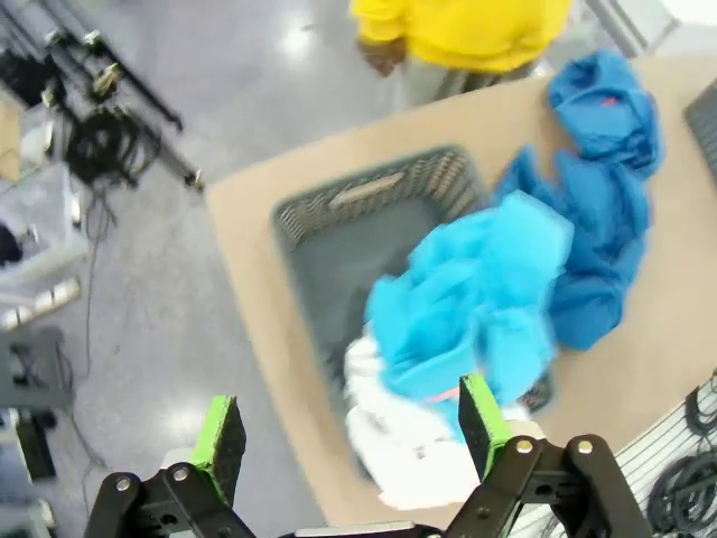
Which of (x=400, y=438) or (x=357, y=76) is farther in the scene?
(x=357, y=76)

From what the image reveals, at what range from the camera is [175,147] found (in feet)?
4.87

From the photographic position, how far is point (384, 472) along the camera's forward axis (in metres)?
0.36

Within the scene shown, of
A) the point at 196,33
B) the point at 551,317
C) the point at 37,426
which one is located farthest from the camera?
the point at 196,33

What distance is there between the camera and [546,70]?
4.808ft

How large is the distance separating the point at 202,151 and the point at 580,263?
1439mm

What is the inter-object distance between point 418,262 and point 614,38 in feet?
7.33

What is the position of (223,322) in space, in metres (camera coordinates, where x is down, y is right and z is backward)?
(0.179, -0.475, -1.382)

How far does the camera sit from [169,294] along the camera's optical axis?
1.40m

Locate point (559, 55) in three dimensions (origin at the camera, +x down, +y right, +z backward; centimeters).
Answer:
(-101.4, 94.9, -154.9)

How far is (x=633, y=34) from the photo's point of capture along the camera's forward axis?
5.349 feet

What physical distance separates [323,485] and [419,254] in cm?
32.2

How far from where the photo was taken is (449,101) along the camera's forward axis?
56.4 centimetres

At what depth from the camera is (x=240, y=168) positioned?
146.9 cm

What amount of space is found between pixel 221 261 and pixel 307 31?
107.2 centimetres

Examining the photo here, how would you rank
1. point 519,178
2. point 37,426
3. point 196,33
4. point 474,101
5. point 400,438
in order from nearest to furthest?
point 400,438
point 519,178
point 474,101
point 37,426
point 196,33

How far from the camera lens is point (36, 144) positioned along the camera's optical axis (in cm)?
138.1

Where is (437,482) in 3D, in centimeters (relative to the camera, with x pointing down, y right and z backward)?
(20.7, 7.9, -35.6)

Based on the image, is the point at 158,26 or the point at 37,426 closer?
the point at 37,426

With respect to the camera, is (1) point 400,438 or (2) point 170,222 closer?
(1) point 400,438

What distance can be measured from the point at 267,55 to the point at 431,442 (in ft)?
5.52

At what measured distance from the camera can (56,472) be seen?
1.27 meters

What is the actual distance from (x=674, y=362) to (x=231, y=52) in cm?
187.6
